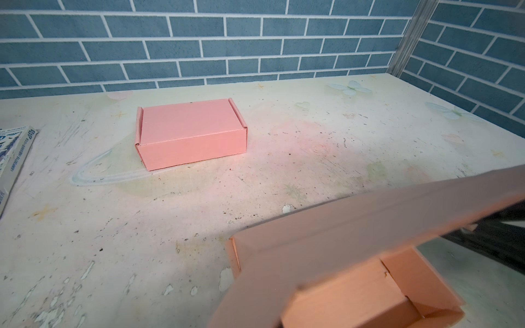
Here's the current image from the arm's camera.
### Can u tell how long the box at x=190, y=132 is
Reply in plain English.
Looks like 6.0 in.

### I'd like the distance from the camera to the box at x=190, y=132. Reply in plain English.
Close to 10.3 in.

